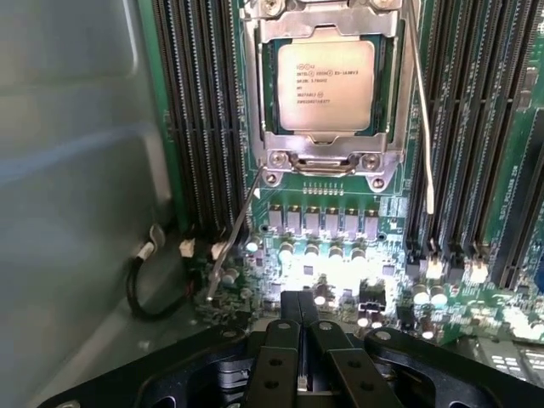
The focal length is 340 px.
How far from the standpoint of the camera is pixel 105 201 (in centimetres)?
15.6

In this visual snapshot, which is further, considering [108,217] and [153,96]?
[153,96]

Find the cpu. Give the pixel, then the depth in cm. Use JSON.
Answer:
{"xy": [325, 83], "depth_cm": 15.1}

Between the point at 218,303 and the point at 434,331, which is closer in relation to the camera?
the point at 434,331

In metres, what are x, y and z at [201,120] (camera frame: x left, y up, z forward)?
(0.038, 0.047, 0.179)

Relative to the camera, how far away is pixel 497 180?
6.18 inches

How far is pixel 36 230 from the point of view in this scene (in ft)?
0.398

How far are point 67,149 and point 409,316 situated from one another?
0.636 ft

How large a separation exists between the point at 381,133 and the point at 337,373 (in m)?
0.113

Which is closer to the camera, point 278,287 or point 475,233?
point 475,233

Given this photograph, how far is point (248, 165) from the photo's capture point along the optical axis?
7.32 inches

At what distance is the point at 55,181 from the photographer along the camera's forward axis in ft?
0.418

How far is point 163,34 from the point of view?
16.3cm

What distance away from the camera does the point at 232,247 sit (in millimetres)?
199

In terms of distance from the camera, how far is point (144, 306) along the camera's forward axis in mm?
185

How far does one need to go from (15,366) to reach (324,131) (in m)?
0.156

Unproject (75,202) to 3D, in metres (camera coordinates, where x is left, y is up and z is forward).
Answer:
(0.082, 0.002, 0.138)

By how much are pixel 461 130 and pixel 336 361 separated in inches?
4.77
